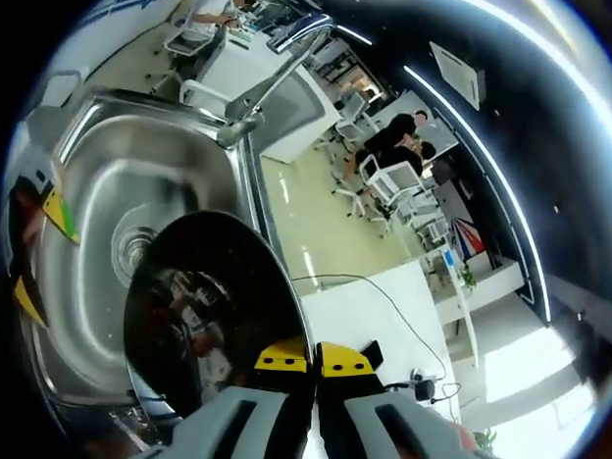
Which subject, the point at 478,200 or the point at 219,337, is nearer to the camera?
the point at 219,337

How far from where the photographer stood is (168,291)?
16.4 cm

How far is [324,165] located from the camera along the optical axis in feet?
9.10

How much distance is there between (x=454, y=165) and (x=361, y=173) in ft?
10.46

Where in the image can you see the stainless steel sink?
(103,192)

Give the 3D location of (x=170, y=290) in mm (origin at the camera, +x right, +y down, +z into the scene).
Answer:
(-133, 57, 165)

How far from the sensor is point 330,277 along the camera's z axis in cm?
175.5

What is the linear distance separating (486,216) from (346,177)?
360.3 centimetres

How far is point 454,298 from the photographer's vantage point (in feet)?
8.31

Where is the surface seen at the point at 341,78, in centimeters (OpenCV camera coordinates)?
(86.3, -399.2, 438.3)

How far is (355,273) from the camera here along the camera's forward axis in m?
2.05

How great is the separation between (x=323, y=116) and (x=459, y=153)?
4565mm

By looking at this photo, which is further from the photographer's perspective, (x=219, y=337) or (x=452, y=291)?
(x=452, y=291)

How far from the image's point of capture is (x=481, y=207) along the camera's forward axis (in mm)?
3518

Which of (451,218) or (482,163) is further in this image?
(451,218)

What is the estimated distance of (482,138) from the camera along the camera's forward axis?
2.41 m

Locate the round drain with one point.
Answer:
[132, 246]

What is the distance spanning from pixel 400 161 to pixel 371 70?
3752mm

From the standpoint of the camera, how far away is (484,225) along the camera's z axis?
3.50m
